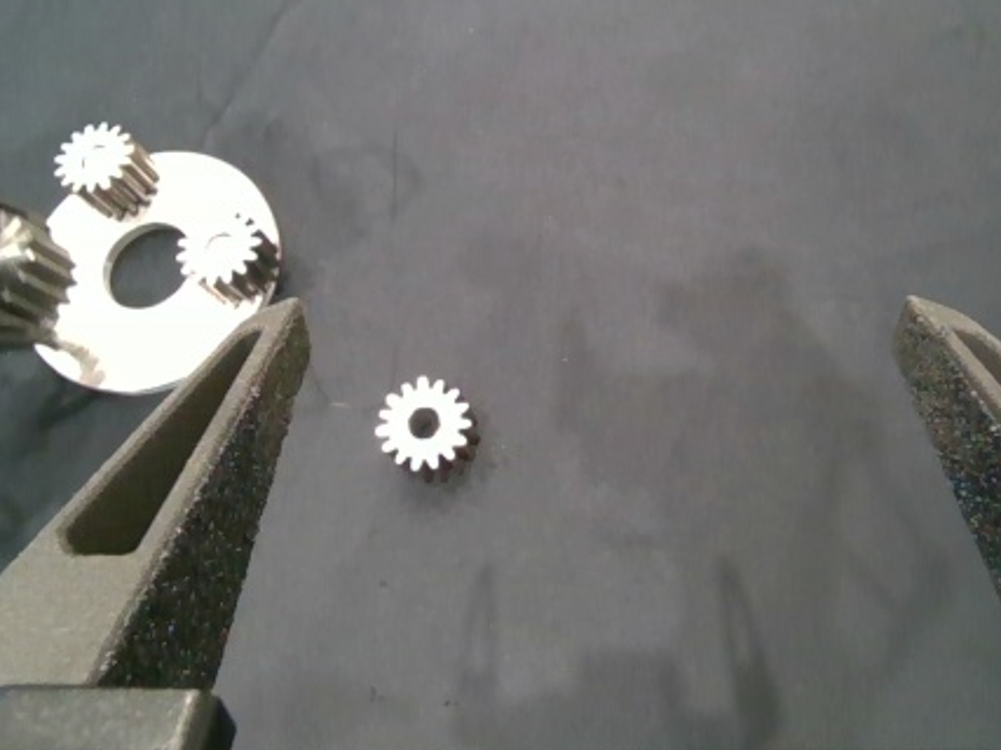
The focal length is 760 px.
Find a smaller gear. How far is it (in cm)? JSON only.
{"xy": [430, 434], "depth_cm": 35.1}
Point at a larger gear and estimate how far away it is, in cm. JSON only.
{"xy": [230, 254], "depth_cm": 36.5}
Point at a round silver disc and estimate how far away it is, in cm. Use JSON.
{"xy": [132, 348], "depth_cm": 38.2}
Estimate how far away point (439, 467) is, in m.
0.333
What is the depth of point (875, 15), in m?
0.421
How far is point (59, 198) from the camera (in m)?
0.427
